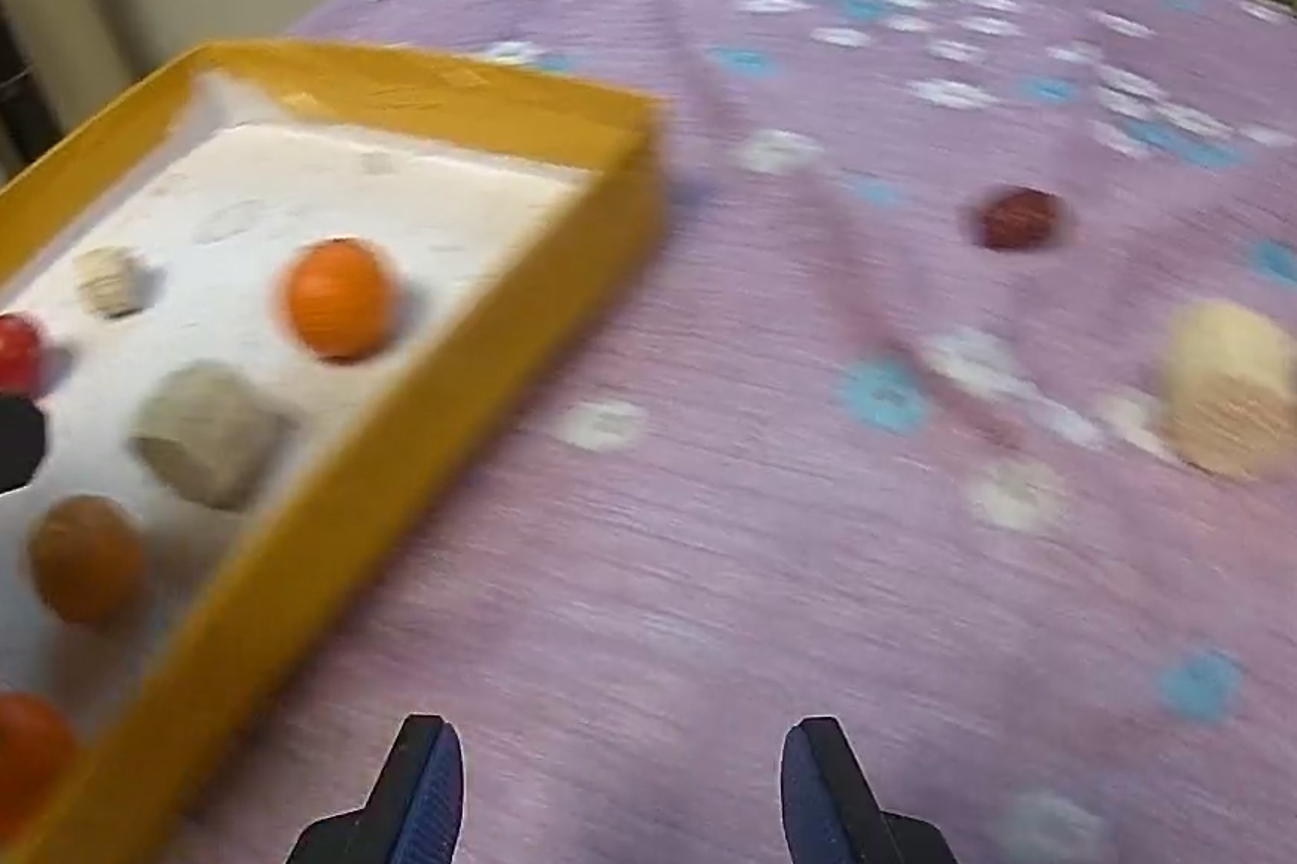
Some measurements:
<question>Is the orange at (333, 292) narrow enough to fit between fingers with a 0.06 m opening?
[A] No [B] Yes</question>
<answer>B</answer>
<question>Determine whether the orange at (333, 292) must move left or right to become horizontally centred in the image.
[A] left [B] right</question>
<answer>B</answer>
